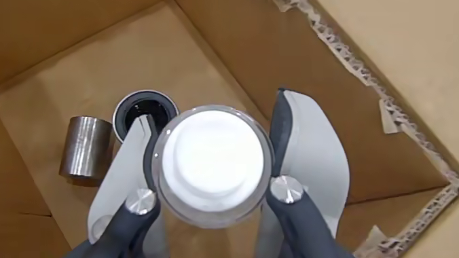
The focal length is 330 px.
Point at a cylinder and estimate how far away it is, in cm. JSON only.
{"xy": [86, 160], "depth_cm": 26.7}
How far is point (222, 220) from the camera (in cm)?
10.0
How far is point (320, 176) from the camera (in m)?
0.096
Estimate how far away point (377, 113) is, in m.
0.188
